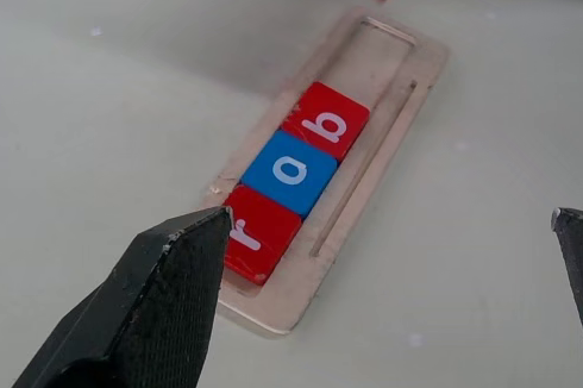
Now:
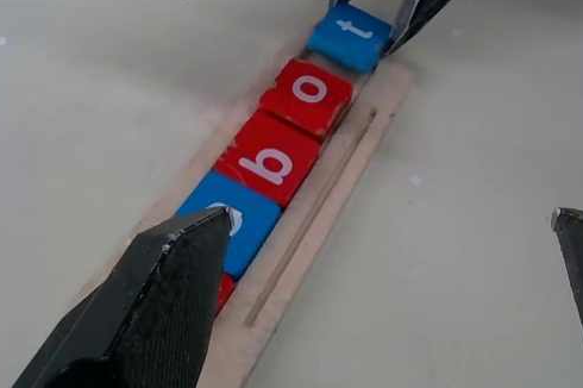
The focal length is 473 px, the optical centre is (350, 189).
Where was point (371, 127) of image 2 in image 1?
[412, 97]
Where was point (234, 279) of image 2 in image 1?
[302, 218]
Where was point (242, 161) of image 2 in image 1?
[304, 122]
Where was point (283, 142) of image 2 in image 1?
[338, 107]
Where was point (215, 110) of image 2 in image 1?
[276, 79]
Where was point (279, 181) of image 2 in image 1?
[335, 140]
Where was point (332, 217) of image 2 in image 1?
[379, 171]
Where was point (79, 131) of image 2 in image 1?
[163, 97]
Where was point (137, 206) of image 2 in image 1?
[217, 160]
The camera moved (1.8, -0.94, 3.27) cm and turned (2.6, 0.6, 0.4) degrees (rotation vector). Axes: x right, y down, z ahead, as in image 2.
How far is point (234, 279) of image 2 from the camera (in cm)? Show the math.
Match in image 1: (302, 218)
Lens distortion: small
Corrected for the turn = (302, 218) rotated by (-2.6, -0.6, -0.4) degrees = (297, 240)
Disparity in x = 297 - 234 = 63 px
Pixels from centre = 297 - 350 = -53 px
Depth = (focal length · move right - pixels from centre · move ahead) / disparity = (473 · 1.8 - (-53) · 3.27) / 63 = (851.4 - (-173.31)) / 63 = 1024.71 / 63 = 16.3 cm
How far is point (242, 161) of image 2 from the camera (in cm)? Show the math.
Match in image 1: (304, 122)
Lens distortion: small
Corrected for the turn = (304, 122) rotated by (-2.6, -0.6, -0.4) degrees = (299, 144)
Disparity in x = 299 - 242 = 57 px
Pixels from centre = 299 - 350 = -51 px
Depth = (focal length · move right - pixels from centre · move ahead) / disparity = (473 · 1.8 - (-51) · 3.27) / 57 = (851.4 - (-166.77)) / 57 = 1018.17 / 57 = 17.9 cm
